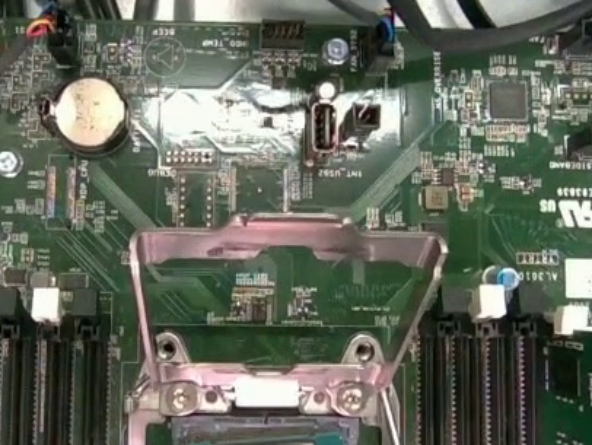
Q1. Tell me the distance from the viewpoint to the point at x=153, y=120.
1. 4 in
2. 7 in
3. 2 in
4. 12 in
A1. 2

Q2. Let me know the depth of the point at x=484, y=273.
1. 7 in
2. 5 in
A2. 1

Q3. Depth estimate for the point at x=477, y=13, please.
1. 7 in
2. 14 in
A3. 1

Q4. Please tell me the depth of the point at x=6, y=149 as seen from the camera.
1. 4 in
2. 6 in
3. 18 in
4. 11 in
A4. 2

